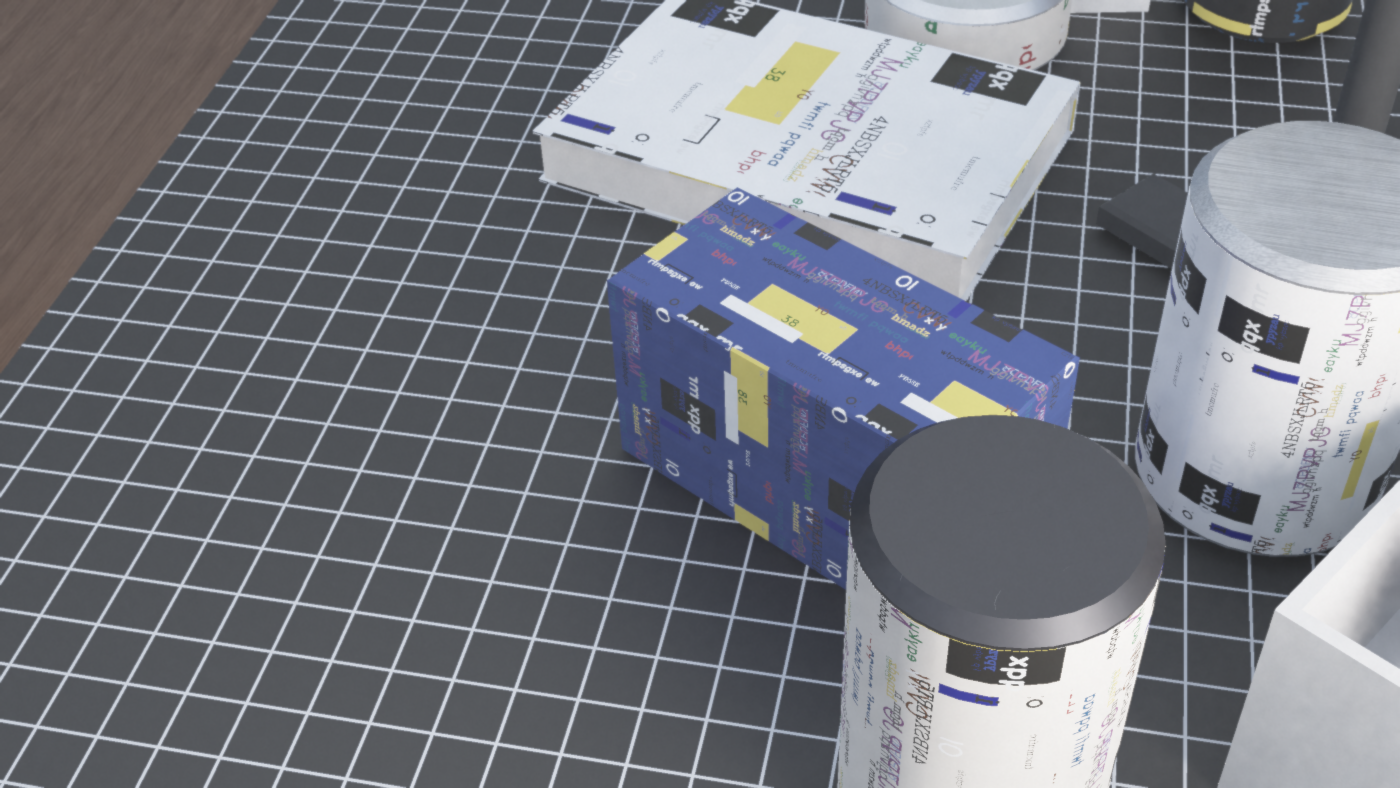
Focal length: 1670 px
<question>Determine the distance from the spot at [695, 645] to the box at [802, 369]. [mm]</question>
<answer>About 87 mm, straight-line.</answer>
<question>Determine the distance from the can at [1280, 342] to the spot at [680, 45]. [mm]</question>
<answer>About 308 mm, straight-line.</answer>
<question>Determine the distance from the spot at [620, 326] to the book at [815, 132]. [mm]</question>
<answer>About 161 mm, straight-line.</answer>
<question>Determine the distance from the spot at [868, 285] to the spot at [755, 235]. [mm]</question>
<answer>About 40 mm, straight-line.</answer>
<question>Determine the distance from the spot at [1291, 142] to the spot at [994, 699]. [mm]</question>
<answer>About 207 mm, straight-line.</answer>
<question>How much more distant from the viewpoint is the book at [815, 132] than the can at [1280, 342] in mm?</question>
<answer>That's about 183 mm.</answer>
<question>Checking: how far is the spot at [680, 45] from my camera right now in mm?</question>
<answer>Maybe 670 mm.</answer>
